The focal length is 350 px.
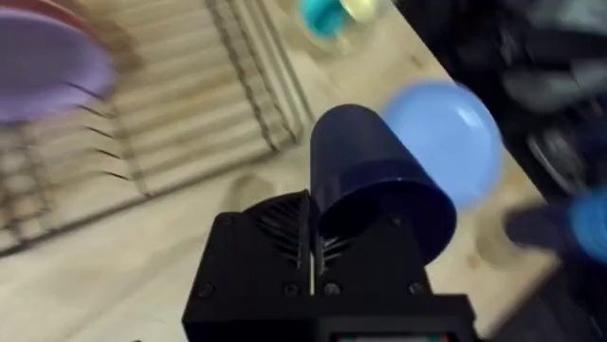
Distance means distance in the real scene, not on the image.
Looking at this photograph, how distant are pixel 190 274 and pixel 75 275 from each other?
128 millimetres

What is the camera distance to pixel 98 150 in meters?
0.425

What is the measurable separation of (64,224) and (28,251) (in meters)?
0.045

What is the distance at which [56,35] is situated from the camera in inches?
13.45

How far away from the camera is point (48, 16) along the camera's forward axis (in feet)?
1.002

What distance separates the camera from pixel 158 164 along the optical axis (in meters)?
0.435

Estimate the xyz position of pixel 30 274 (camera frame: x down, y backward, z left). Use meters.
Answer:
(0.123, -0.393, 0.314)

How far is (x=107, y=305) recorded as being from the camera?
401mm

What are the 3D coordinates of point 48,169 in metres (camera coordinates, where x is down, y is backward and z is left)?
(0.004, -0.414, 0.309)

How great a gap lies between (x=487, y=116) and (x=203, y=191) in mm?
410

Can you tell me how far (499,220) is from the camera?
0.498 meters

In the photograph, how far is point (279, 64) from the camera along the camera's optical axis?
0.483 m

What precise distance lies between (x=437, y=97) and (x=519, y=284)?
0.288 metres

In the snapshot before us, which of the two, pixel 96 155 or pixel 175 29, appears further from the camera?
pixel 175 29

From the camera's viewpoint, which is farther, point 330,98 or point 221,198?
point 330,98

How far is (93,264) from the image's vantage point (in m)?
0.405

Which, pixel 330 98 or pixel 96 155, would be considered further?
pixel 330 98
